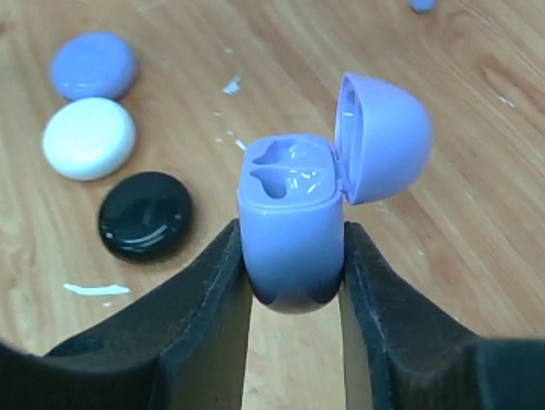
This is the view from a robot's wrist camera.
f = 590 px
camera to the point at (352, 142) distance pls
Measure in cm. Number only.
11.3
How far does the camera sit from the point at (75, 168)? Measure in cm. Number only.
32.4
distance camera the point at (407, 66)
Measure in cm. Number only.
34.3
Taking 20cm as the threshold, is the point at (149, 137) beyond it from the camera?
yes
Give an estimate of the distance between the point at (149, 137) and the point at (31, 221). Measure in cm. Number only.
7.7
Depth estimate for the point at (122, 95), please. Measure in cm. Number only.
35.7
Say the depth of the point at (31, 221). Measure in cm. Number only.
33.2
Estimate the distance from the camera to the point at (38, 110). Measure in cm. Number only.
36.6
